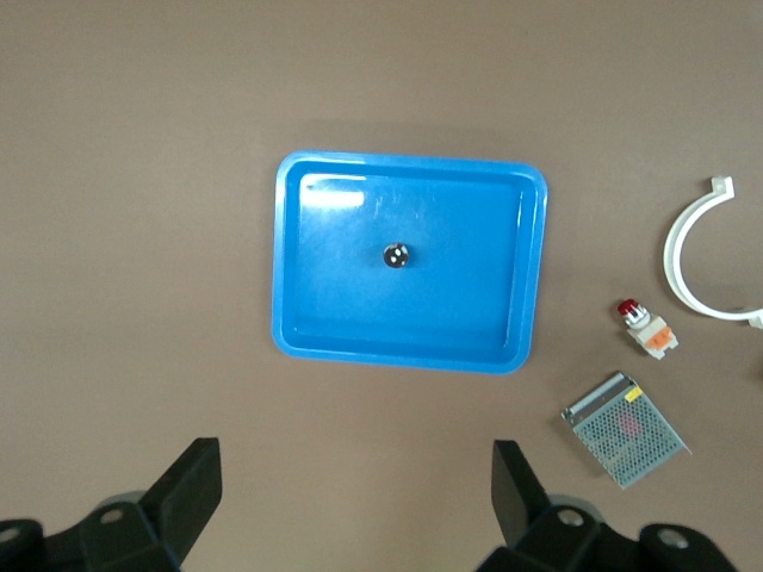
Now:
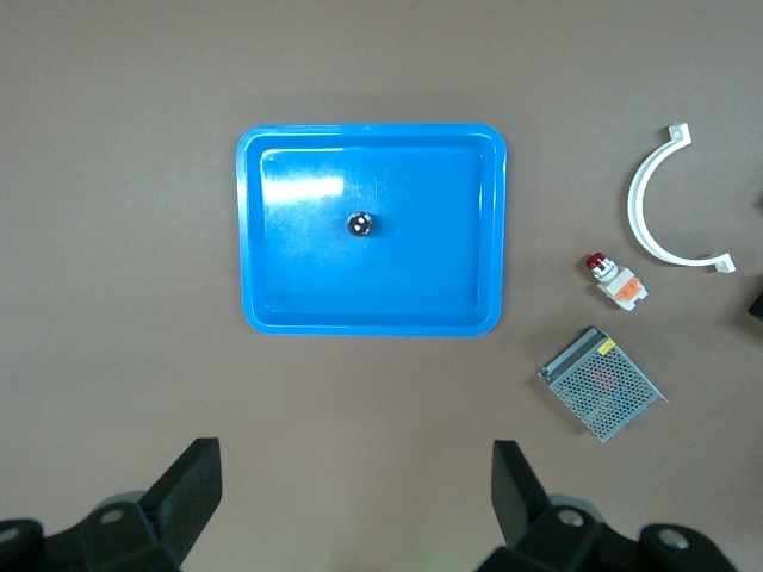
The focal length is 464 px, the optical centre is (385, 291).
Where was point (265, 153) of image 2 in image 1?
[305, 177]
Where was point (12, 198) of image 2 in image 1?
[50, 203]
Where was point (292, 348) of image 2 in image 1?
[317, 372]
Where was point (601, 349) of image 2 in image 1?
[628, 396]
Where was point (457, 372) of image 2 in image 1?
[480, 407]
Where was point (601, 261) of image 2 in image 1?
[634, 308]
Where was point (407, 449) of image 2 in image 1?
[424, 480]
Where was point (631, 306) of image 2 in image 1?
[660, 355]
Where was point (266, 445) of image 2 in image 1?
[283, 465]
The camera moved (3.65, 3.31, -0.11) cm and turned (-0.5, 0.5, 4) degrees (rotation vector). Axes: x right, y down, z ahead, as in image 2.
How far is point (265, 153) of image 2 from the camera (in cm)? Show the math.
In image 1: (305, 177)
Lens distortion: small
Corrected for the turn = (305, 177) rotated by (0.5, -0.5, -4) degrees = (293, 179)
Disparity in x = 293 - 265 = 28 px
Pixels from centre = 293 - 385 = -92 px
Depth = (focal length · move right - pixels from centre · move ahead) / disparity = (464 · 3.65 - (-92) · (-0.11)) / 28 = (1693.6 - 10.12) / 28 = 1683.48 / 28 = 60.1 cm
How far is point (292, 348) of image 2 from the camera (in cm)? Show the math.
In image 1: (317, 372)
Lens distortion: small
Corrected for the turn = (317, 372) rotated by (0.5, -0.5, -4) degrees = (319, 373)
Disparity in x = 319 - 292 = 27 px
Pixels from centre = 319 - 385 = -66 px
Depth = (focal length · move right - pixels from centre · move ahead) / disparity = (464 · 3.65 - (-66) · (-0.11)) / 27 = (1693.6 - 7.26) / 27 = 1686.34 / 27 = 62.5 cm
